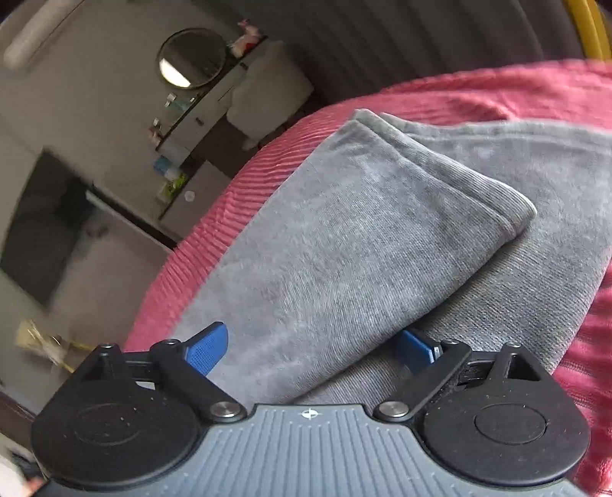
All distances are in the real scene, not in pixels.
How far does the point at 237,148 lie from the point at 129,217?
2.366 ft

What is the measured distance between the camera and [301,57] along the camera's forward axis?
1.22 m

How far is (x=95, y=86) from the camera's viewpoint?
1177mm

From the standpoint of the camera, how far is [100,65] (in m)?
1.14

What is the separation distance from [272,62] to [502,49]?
36.40 inches

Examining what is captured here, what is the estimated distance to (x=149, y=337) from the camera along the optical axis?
0.43 metres

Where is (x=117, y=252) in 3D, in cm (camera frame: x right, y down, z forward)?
(-127.6, -4.4, 162.5)

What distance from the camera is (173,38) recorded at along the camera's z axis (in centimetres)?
126.1

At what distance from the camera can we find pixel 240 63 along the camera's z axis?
122.0 centimetres

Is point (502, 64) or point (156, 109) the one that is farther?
point (156, 109)

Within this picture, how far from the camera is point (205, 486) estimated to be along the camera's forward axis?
35 millimetres

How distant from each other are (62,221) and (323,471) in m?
2.09

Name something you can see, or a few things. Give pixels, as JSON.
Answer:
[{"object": "round mirror", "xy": [191, 57]}]

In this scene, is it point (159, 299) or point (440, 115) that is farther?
point (159, 299)

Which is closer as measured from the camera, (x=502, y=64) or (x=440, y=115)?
(x=440, y=115)

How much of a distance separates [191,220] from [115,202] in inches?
19.30

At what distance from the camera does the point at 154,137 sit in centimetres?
140.7

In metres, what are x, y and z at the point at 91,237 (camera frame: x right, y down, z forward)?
(-1.441, -0.142, 1.516)
